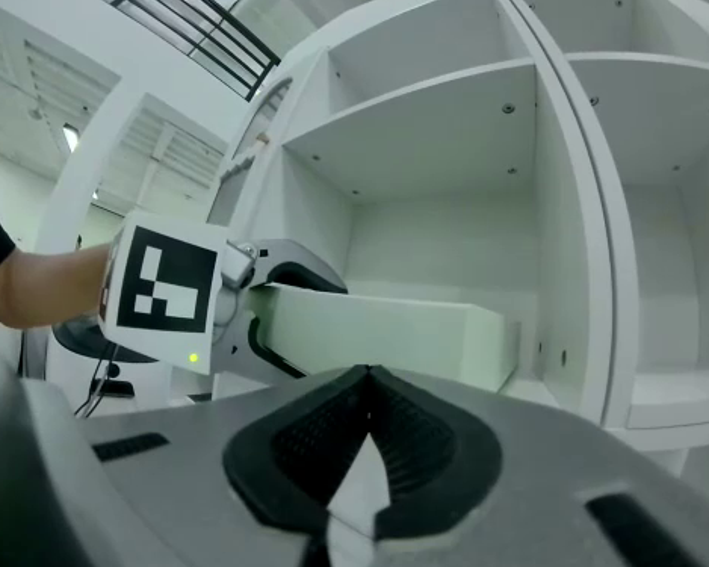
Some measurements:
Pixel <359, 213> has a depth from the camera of 0.525 m.
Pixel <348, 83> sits 0.464 m from the camera.
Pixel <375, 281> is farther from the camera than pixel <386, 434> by 0.369 m.
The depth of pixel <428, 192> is 0.414 m.
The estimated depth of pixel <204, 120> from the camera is 1.287 m.
